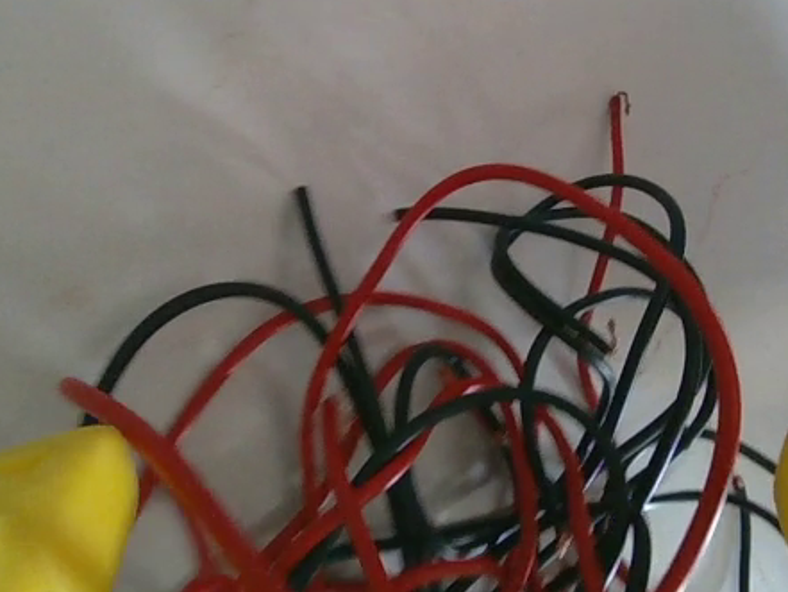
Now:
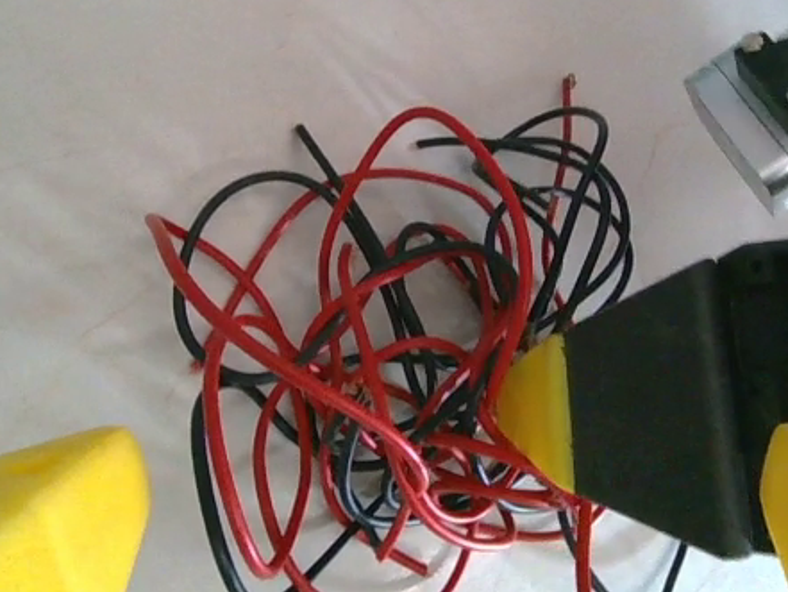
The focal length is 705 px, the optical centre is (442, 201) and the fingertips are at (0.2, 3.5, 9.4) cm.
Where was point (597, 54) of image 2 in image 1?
[647, 69]
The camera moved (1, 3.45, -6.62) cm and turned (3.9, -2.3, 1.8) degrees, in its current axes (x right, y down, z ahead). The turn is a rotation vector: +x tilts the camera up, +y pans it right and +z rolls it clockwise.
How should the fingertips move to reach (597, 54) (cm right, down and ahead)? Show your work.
Match in image 1: (647, 69)
Lens distortion: small
Without the rotation = (647, 69) rotated by (-3.9, 2.3, -1.8) degrees = (672, 110)
Disparity in x = 672 - 597 = 75 px
Pixels from centre = 672 - 442 = 230 px
Depth = (focal length * move right - pixels from centre * move ahead) / disparity = (705 * 1 - 230 * (-6.62)) / 75 = (705 - (-1522.6)) / 75 = 2227.6 / 75 = 29.7 cm
Right of the camera = (x - centre x) * depth / focal length = (597 - 442) * 29.7 / 705 = 6.5 cm
Down from the camera = (y - centre y) * depth / focal length = (54 - 201) * 29.7 / 705 = -6.2 cm
From the fingertips = (right, down, depth) - fingertips = (6.5, -6.2, 29.7) - (0.2, 3.5, 9.4) = (6.3, -9.7, 20.3) cm
Would closing now pinch that exact spot? no
